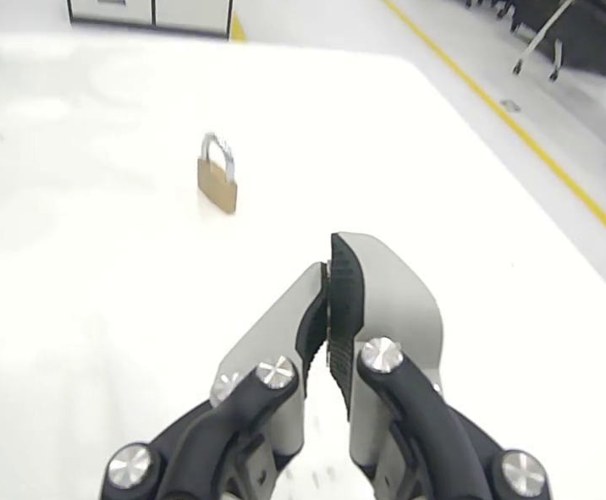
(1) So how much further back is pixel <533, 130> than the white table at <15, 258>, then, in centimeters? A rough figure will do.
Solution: 190
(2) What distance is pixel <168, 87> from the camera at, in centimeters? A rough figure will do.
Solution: 46
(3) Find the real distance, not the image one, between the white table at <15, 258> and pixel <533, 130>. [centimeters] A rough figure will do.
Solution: 251
